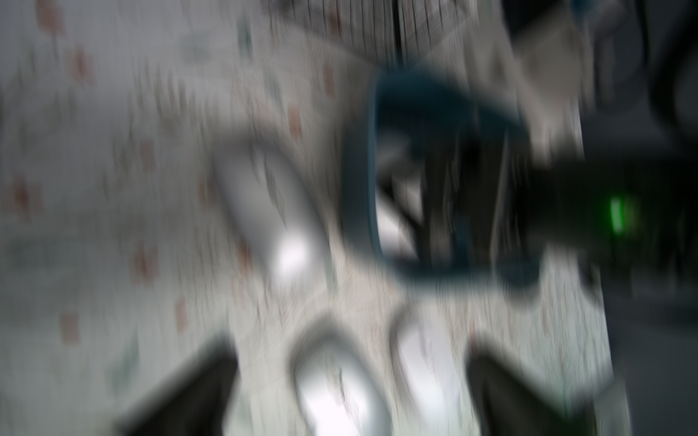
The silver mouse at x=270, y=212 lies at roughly 6.5 inches from the camera.
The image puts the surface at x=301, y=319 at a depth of 7.6 inches.
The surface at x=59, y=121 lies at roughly 5.4 inches from the camera.
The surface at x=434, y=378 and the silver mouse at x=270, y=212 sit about 7.8 inches from each other.
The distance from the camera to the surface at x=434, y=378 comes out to 8.6 inches.
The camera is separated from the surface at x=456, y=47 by 13.0 inches.
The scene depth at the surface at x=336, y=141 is 8.9 inches.
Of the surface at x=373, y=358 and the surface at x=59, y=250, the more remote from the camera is the surface at x=373, y=358.
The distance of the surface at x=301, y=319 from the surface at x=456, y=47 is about 14.5 inches.
